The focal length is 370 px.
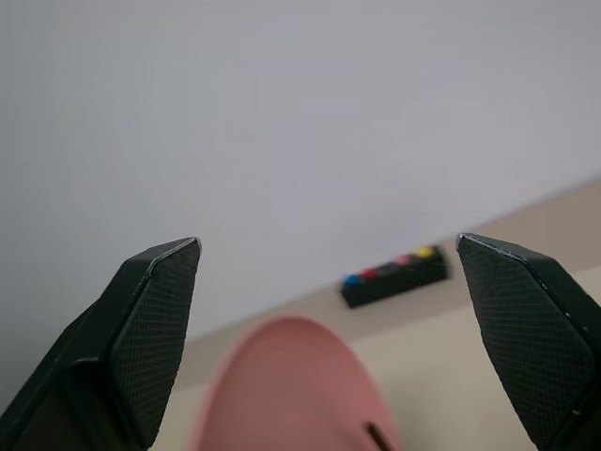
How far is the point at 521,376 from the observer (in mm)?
75

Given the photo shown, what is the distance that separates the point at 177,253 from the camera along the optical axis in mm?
85

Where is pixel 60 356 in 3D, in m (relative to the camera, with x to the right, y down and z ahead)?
(-0.035, 0.020, 0.055)

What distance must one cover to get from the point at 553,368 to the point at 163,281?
0.075 m

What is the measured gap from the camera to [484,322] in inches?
3.56

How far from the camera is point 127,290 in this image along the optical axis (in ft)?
0.217

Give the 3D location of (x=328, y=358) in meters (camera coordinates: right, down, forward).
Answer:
(0.023, 0.091, 0.253)

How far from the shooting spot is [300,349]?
237mm

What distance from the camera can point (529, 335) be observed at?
0.237 ft

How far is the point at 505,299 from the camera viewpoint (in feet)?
0.263

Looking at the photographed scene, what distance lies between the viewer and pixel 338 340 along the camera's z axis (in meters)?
0.260

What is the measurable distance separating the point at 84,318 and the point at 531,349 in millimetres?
82

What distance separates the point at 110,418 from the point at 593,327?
8.0 centimetres

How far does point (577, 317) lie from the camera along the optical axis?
61 mm

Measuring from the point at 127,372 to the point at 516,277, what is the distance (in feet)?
0.248

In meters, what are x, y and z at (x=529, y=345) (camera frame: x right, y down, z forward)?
(0.046, 0.024, 0.072)
